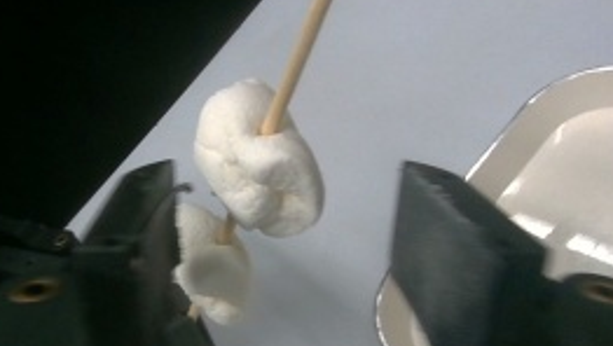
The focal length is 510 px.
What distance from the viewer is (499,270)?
7.1cm

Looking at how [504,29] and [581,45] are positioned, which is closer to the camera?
[581,45]

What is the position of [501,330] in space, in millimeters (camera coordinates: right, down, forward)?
(27, 22, 74)

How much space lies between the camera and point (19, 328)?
0.189 feet

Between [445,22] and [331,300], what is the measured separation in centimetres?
18.9

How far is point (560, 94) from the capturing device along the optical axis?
0.771 ft

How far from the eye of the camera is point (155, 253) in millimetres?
82

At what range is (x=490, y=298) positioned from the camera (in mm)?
73

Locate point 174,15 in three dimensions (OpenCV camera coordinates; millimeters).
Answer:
(-275, -328, 1027)

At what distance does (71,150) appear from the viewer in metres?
1.00

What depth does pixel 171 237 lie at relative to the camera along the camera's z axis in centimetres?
9.3

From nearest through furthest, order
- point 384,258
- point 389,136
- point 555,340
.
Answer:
point 555,340 → point 384,258 → point 389,136

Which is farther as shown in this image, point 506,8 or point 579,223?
point 506,8

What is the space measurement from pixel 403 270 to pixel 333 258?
170mm

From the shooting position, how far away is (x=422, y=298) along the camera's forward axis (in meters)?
0.09

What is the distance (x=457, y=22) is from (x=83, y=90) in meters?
0.85

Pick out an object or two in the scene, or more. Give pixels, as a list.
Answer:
- skewer (307,40)
